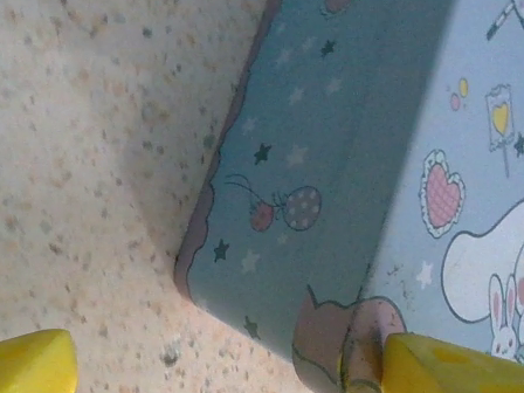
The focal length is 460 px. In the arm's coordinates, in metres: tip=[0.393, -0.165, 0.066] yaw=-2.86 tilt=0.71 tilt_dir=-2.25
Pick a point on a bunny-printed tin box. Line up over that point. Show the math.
Bunny-printed tin box: at (400, 181)
Where the gripper would land: (121, 286)
Gap right in the image ≈ 0.029 m
Gap up in the image ≈ 0.035 m
Image right, in the arm's axes = (cos(yaw), sin(yaw)) = (cos(-2.86), sin(-2.86)) = (-0.961, -0.278)
Image up, in the arm's axes = (-sin(yaw), cos(yaw)) = (0.278, -0.961)
Move = gap right × image right + gap up × image up = 0.029 × (-0.961, -0.278) + 0.035 × (0.278, -0.961) = (-0.018, -0.042) m
New position = tip + move = (0.393, -0.165) + (-0.018, -0.042) = (0.375, -0.207) m
Length of the move = √((-0.018)² + (-0.042)²) = 0.046 m
Lined up already (within 0.02 m)? 0.046 ≥ 0.02, so no
